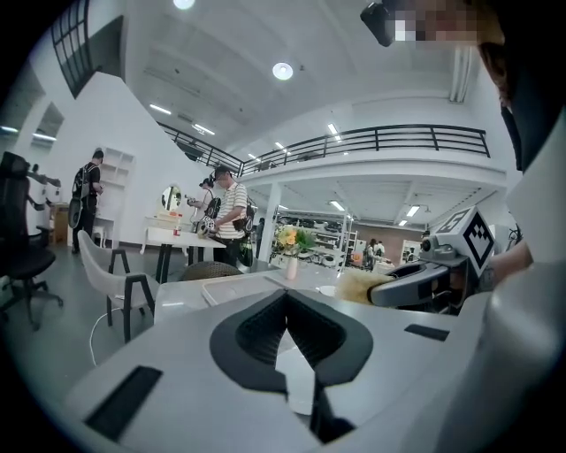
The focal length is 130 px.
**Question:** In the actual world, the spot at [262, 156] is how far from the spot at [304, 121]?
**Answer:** Close to 193 cm.

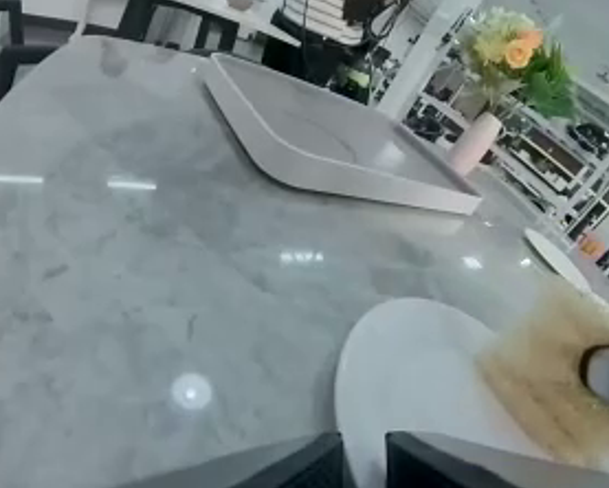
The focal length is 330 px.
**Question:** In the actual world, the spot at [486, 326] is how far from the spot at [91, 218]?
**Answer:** Close to 25 cm.

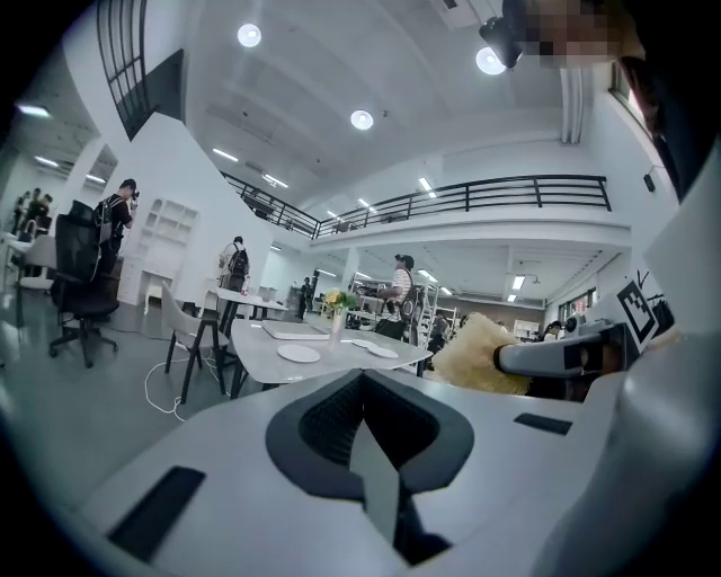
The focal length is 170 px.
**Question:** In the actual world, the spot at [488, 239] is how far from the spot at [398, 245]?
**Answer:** Close to 182 cm.

